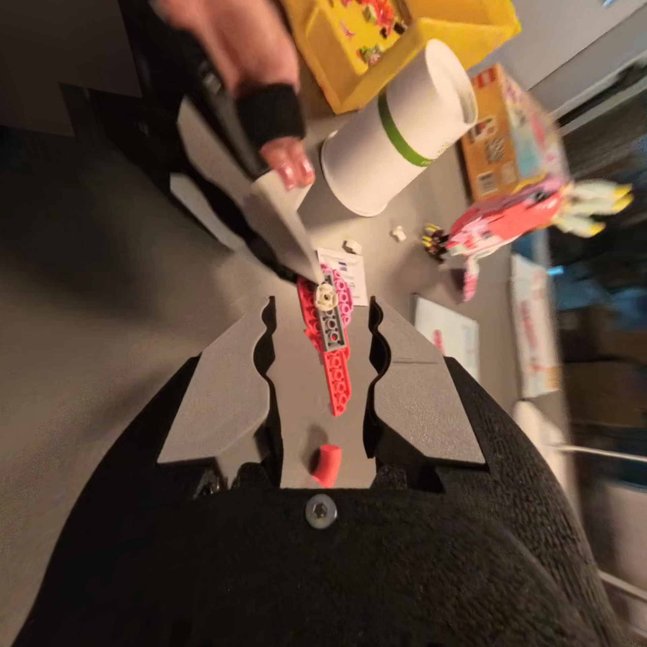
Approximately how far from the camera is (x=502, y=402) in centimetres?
38.4

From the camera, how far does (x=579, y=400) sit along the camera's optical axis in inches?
85.09

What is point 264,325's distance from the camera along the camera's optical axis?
10.8 centimetres

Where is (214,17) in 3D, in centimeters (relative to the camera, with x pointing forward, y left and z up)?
(11.8, 4.7, 13.3)

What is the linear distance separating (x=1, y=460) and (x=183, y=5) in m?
0.212

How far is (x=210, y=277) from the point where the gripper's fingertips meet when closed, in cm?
8.5

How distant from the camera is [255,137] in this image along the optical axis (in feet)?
0.410

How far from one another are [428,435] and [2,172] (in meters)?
0.226

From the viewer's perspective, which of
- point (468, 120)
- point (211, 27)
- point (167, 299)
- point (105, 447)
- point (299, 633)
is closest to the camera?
point (299, 633)

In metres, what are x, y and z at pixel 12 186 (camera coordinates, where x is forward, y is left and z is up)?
(0.138, 0.158, 0.070)

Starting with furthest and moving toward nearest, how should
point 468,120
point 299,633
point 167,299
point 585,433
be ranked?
point 585,433, point 468,120, point 167,299, point 299,633

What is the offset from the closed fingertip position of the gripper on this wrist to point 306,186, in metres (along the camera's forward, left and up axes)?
(0.002, 0.010, 0.064)

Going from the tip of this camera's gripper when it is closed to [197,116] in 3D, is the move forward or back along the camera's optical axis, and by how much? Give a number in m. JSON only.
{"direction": "back", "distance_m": 0.040}

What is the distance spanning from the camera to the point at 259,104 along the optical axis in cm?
12.3

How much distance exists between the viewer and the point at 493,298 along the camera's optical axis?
41.5cm

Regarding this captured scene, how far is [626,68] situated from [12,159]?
1.078 metres

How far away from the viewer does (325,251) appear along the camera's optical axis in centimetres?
24.2

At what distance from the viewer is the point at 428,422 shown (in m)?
0.071

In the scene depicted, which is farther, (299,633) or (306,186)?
(306,186)

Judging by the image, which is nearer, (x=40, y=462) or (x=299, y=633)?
(x=299, y=633)

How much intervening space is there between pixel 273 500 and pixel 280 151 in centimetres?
14.8

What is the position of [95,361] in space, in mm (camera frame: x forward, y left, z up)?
(145, 122, -20)

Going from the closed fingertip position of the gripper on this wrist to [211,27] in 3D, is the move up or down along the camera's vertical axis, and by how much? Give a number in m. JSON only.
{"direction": "up", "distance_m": 0.116}

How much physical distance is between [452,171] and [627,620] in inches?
168.10

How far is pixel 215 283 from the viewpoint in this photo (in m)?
0.187

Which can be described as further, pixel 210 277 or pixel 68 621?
pixel 210 277

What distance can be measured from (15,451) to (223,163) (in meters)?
0.162
